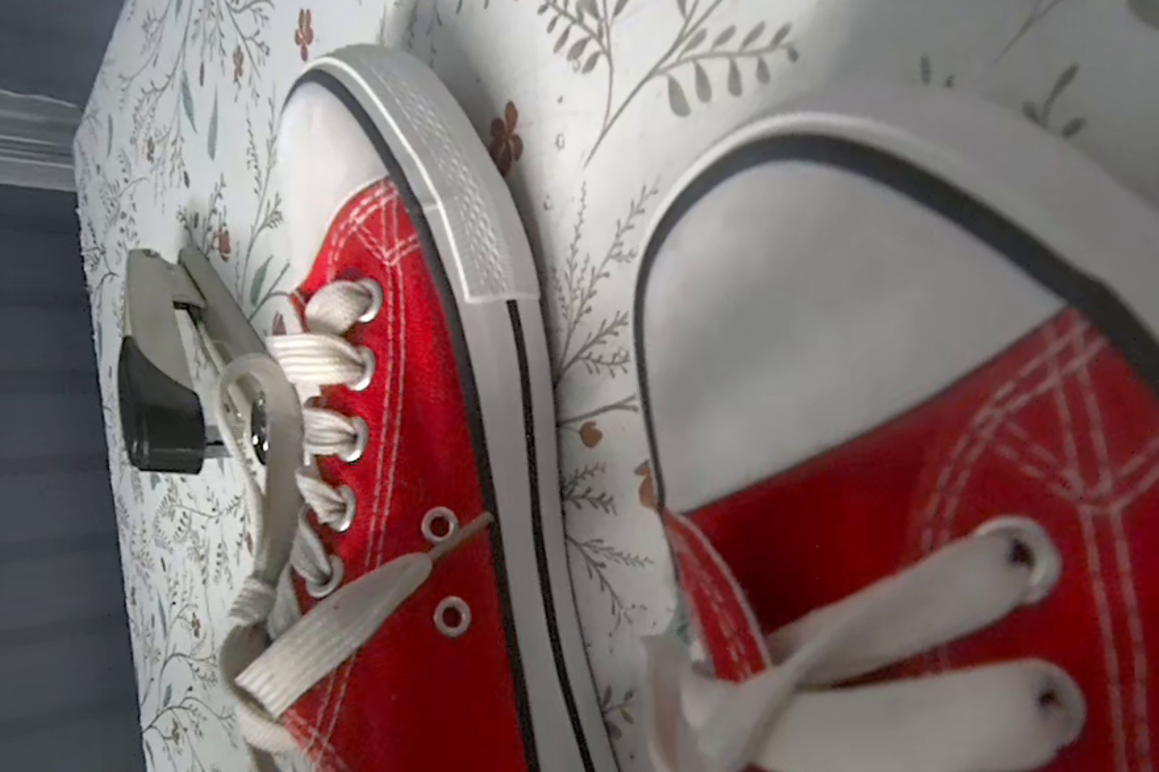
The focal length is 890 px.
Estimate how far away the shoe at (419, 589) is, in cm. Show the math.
Physical size ~ 8.3 cm
Opposite edges: (222, 650), (564, 545)
Size in pixels = sqrt((564 - 222)**2 + (650 - 545)**2) = 358 px
Distance from the camera = focal length * physical size / size in pixels = 890 * 8.3 / 358 = 20.6 cm
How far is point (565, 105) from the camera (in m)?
0.220
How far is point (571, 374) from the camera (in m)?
0.225
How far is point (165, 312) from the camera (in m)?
0.392
